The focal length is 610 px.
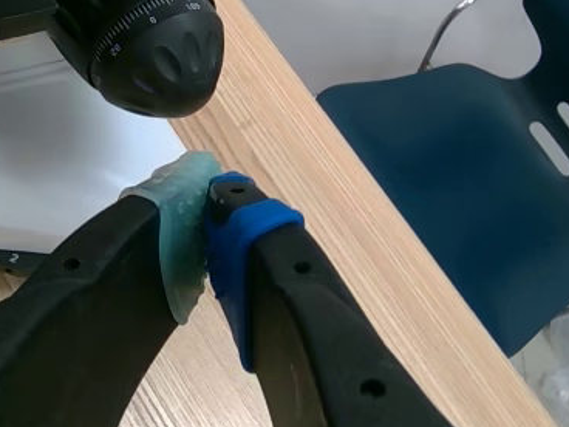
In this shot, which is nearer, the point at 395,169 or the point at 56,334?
the point at 56,334

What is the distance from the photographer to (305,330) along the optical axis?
77 millimetres

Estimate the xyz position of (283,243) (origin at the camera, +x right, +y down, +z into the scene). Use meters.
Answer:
(0.000, 0.005, 0.099)

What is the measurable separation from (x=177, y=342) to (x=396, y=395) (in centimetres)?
23.2

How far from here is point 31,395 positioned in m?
0.072

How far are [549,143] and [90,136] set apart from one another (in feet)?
3.283

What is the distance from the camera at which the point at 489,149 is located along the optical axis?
3.287 feet

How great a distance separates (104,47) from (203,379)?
0.166 meters

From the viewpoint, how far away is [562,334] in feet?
4.681

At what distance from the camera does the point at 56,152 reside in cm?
23.9

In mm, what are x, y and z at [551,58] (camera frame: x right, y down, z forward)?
(442, -258, 1003)

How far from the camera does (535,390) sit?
134.8 centimetres

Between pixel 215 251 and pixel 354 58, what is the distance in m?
1.178

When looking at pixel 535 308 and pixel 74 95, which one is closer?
pixel 74 95

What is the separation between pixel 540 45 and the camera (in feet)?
3.351

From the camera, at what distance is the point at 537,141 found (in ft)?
3.537

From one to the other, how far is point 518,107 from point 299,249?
1083 millimetres

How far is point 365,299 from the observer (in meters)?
0.353

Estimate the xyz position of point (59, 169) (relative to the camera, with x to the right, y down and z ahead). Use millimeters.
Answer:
(-91, -18, 240)

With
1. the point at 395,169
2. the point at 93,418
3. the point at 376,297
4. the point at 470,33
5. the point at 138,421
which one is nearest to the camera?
the point at 93,418

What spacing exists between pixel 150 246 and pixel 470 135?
958 mm

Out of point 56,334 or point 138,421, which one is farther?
point 138,421

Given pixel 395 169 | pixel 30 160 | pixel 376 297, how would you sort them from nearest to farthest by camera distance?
1. pixel 30 160
2. pixel 376 297
3. pixel 395 169
